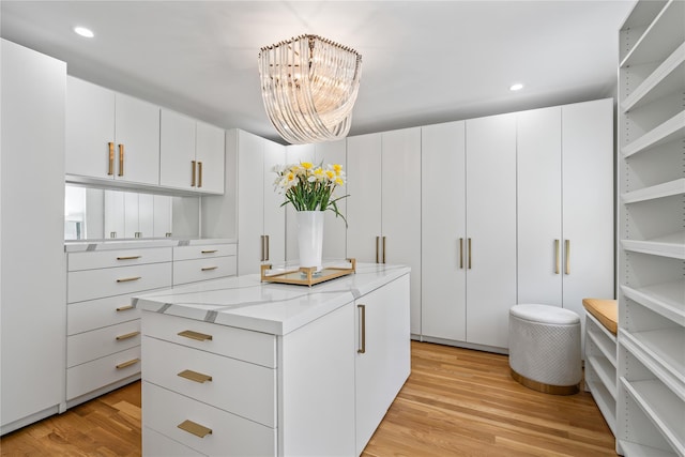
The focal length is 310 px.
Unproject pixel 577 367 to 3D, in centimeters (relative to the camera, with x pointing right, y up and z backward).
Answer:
(167, -99, -223)

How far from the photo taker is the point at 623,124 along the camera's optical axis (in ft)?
5.13

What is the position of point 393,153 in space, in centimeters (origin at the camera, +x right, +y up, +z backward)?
(56, 82, -344)

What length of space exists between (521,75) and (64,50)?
340 cm

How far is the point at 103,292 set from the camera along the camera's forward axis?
7.22 feet

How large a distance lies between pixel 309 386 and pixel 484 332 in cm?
244

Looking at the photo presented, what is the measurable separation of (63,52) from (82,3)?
72 cm

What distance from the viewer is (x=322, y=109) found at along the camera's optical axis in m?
1.82

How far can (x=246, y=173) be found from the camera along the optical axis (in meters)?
3.50

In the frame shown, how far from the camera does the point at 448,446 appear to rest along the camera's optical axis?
66.2 inches

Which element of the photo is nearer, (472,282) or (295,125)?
(295,125)

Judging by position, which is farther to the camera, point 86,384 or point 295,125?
point 86,384

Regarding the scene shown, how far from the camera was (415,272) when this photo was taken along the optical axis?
3.33 m

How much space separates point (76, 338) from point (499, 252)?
3404mm

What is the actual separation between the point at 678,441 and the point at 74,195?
3651mm

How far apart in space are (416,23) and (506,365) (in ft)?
9.01

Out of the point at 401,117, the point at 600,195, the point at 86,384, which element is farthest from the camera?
the point at 401,117

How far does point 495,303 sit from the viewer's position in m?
2.99

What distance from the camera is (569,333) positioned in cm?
222

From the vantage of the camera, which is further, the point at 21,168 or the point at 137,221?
the point at 137,221

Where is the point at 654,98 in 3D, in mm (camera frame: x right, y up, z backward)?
(1437, 597, -1448)

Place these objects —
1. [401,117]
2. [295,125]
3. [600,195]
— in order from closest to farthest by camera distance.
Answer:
[295,125], [600,195], [401,117]

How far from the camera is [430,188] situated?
3264mm
